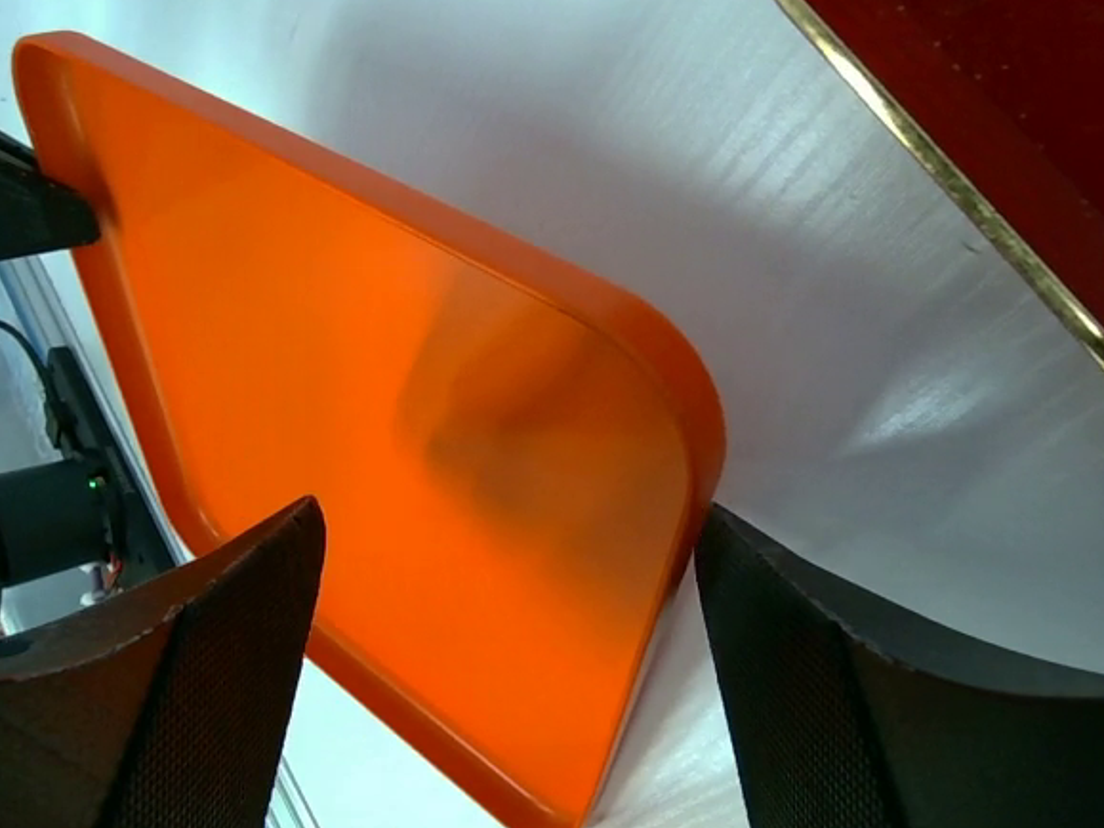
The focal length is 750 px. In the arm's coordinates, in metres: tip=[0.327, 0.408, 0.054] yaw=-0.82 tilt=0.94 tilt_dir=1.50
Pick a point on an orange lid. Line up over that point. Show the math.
Orange lid: pixel (500, 424)
Going straight down, the gripper lands at: (530, 510)
Error right in the picture: about -0.002 m
Error up in the picture: about 0.018 m
Picture right, in the arm's axes = (cos(yaw), sin(yaw)) = (cos(-0.82), sin(-0.82)) = (0.682, -0.731)
Picture up, in the arm's axes = (-sin(yaw), cos(yaw)) = (0.731, 0.682)
Move = error right * picture right + error up * picture up = -0.002 * (0.682, -0.731) + 0.018 * (0.731, 0.682) = (0.012, 0.014) m
Target = tip + move = (0.327, 0.408) + (0.012, 0.014) = (0.339, 0.422) m
Length of the move = sqrt(0.012^2 + 0.014^2) = 0.018 m
Lined up before the move (within 0.02 m)? 0.018 < 0.02, so yes
